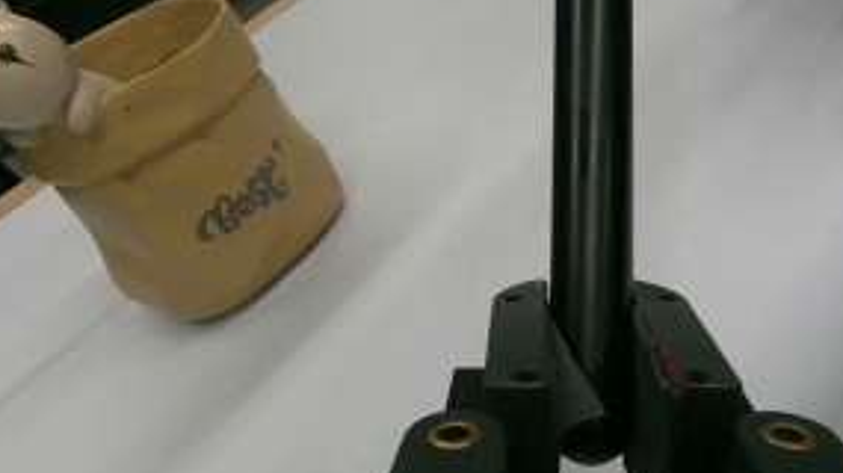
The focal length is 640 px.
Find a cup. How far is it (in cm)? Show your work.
Location: (202, 199)
Endpoints: (66, 201), (231, 7)
Span in pixels = sqrt((231 - 66)**2 + (201 - 7)**2) = 255 px
True span ~ 7.5 cm
Depth = focal length * true span / span in pixels = 640 * 7.5 / 255 = 18.8 cm
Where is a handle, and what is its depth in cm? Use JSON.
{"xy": [590, 172], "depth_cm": 9.6}
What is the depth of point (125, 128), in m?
0.17
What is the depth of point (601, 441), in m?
0.09
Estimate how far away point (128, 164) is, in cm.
17.7
